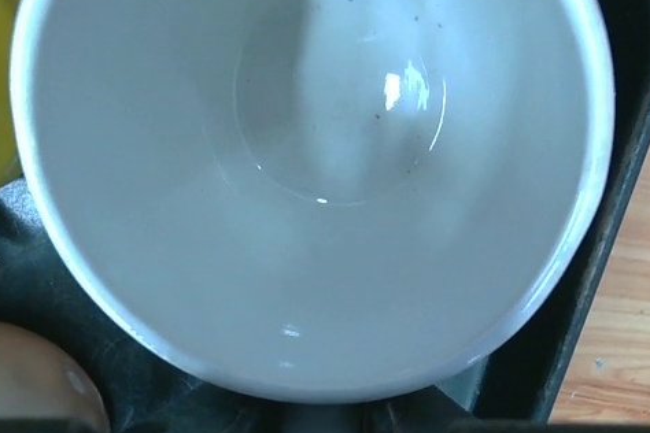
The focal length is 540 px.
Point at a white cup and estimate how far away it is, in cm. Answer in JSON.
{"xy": [314, 156], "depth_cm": 14.3}
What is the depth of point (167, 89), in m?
0.11
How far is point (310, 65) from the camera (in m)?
0.14
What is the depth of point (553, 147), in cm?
8.6
